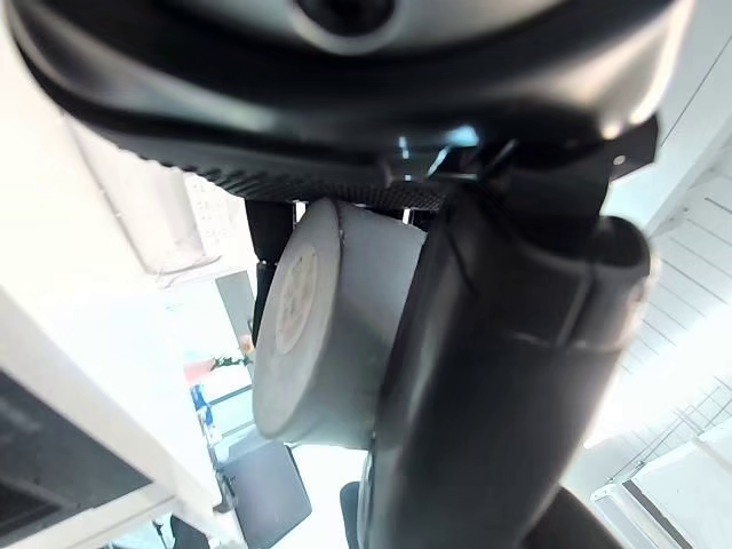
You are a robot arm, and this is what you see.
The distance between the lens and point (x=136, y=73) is 43 mm.
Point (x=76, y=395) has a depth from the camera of 296 mm.
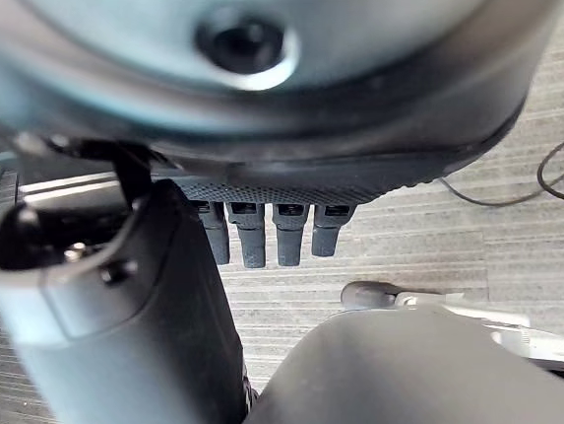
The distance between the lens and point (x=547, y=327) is 544 mm.
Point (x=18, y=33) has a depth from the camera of 40 mm.
